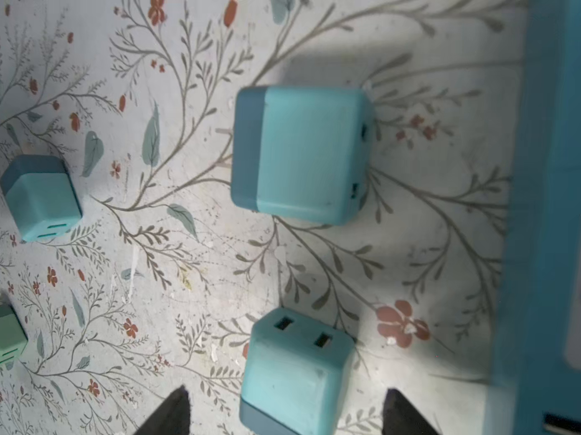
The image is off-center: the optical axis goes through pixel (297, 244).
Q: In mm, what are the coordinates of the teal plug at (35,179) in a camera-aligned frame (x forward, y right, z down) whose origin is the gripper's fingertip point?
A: (90, -163, -89)
